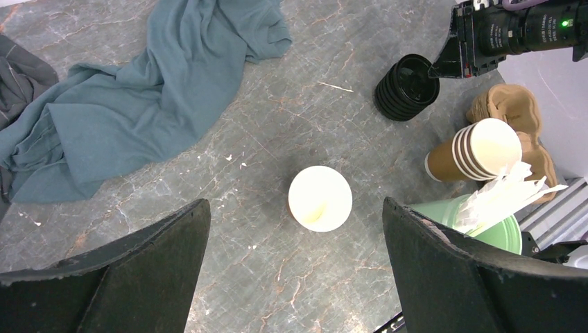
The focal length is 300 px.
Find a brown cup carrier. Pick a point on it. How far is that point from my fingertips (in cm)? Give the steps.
Where the fingertips would meet: pixel (294, 205), depth ≈ 14.9 cm
Brown cup carrier: pixel (507, 103), depth ≈ 56.4 cm
Forward = object depth − fingertip depth = 56.4 − 14.9 = 41.5 cm
Right of the fingertips ≈ 39.8 cm
Down from the fingertips ≈ -14.0 cm
Distance = √(forward² + right² + down²) = √(41.5² + 39.8² + (-14.0)²) = 59.2 cm
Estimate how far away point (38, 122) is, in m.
0.388
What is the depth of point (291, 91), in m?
0.523
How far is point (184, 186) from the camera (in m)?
0.450
